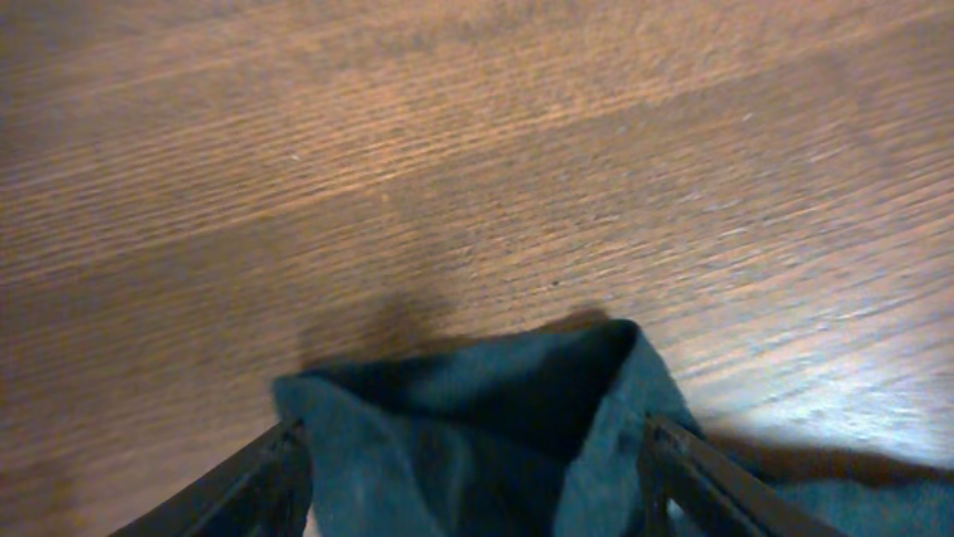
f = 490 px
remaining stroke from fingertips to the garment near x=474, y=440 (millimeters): 34
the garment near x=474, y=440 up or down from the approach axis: down
